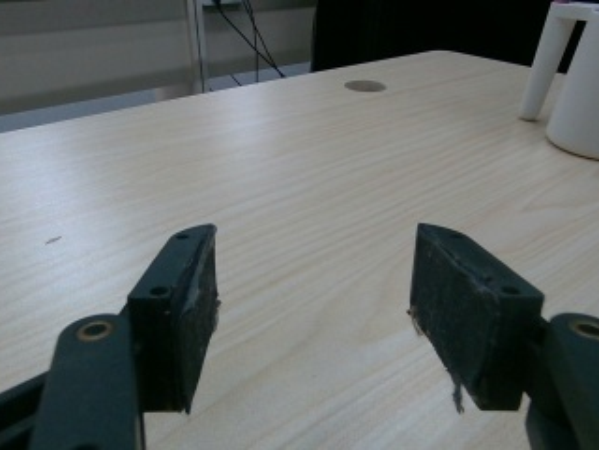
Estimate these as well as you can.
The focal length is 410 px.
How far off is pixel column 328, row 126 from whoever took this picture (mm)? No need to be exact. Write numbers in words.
three hundred seventy-one millimetres
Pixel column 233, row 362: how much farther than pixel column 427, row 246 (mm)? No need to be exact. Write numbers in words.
sixty-four millimetres
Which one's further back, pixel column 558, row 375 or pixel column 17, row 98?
pixel column 17, row 98
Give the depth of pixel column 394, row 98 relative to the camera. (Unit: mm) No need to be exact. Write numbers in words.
four hundred forty-two millimetres
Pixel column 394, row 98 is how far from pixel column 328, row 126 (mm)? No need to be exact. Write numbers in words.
one hundred fourteen millimetres
